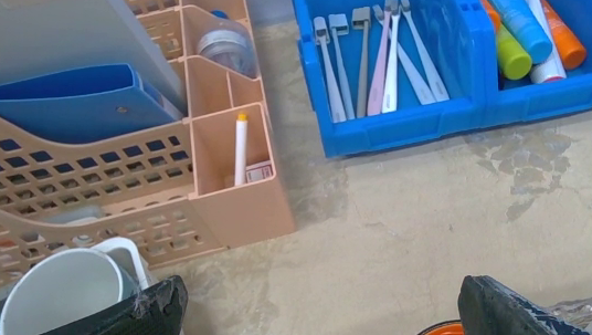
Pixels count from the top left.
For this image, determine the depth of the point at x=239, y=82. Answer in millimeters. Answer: 497
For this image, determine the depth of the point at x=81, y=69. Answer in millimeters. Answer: 369
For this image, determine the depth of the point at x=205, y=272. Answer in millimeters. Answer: 435
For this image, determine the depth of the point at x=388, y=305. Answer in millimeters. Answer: 383
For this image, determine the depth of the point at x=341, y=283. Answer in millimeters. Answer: 403
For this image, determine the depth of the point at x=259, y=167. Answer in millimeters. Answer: 457
